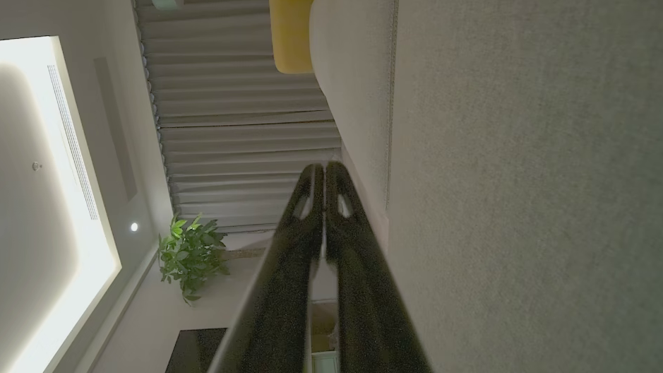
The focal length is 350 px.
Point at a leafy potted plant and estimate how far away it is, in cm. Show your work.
Position in the image: (193, 246)
Edges: (170, 228), (211, 277)
Size in the image = sqrt((211 - 170)^2 + (277 - 228)^2) = 64 px
Real size ≈ 65.4 cm
Distance from the camera = focal length * real size / size in the image = 350 * 65.4 / 64 = 357.7 cm
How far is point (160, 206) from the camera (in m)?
4.105
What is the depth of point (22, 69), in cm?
232.3
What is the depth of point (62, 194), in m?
2.680
